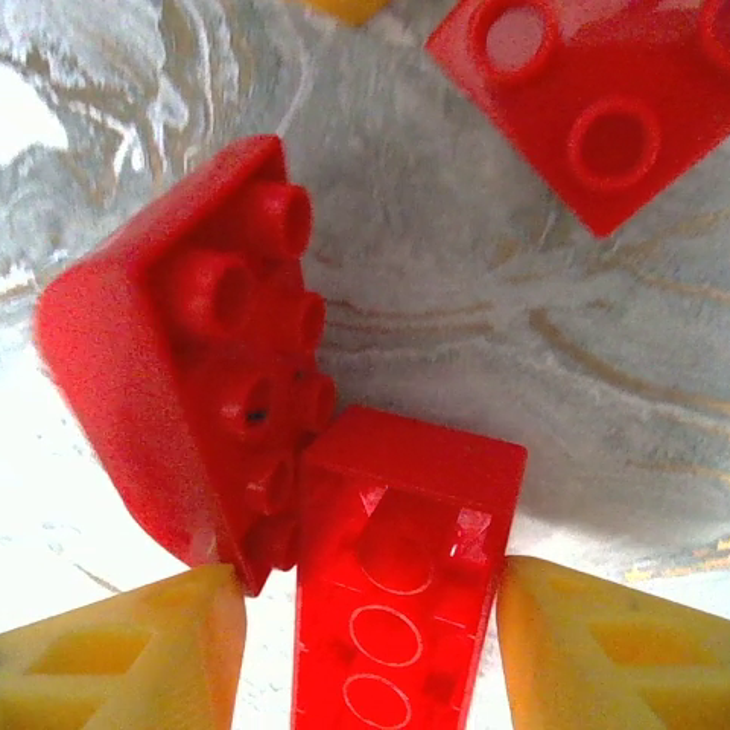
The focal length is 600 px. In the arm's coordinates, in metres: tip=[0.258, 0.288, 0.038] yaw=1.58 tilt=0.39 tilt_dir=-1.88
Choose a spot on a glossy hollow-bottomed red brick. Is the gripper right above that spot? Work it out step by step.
Glossy hollow-bottomed red brick: at (615, 92)
Going straight down, the gripper lands at: (372, 590)
Error right in the picture ≈ 0.028 m
Error up in the picture ≈ 0.070 m
Picture right, in the arm's axes = (cos(yaw), sin(yaw)) = (cos(1.58), sin(1.58)) = (-0.009, 1.000)
Picture up, in the arm's axes = (-sin(yaw), cos(yaw)) = (-1.000, -0.009)
Move = error right × picture right + error up × picture up = 0.028 × (-0.009, 1.000) + 0.070 × (-1.000, -0.009) = (-0.070, 0.027) m
Target = tip + move = (0.258, 0.288) + (-0.070, 0.027) = (0.188, 0.315) m
Length of the move = √((-0.070)² + 0.027²) = 0.075 m
Lined up (within 0.02 m)? 0.075 ≥ 0.02, so no
